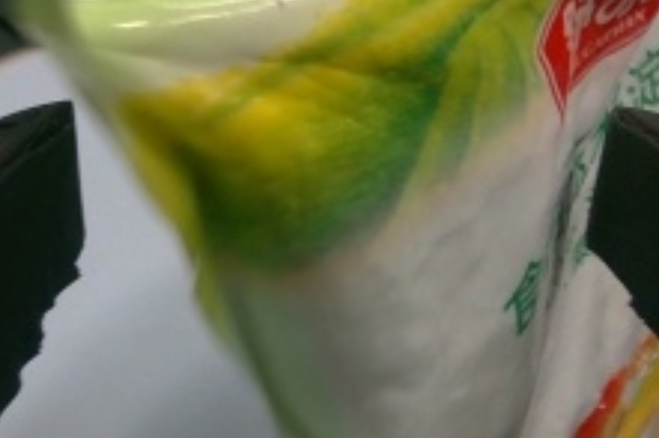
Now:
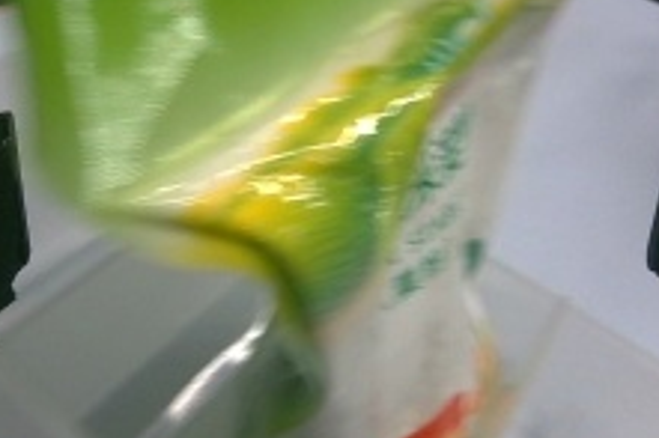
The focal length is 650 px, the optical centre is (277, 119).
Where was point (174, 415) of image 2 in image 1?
out of view
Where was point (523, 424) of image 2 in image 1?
out of view
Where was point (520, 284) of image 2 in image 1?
out of view
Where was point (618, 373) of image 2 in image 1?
out of view
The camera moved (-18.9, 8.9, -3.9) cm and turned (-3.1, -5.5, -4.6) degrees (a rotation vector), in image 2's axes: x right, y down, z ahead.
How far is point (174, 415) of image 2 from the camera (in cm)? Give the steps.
In image 1: out of view, so can't triangulate
Estimated depth ≈ 21.3 cm
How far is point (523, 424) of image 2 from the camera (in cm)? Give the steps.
In image 1: out of view, so can't triangulate
Estimated depth ≈ 23.1 cm
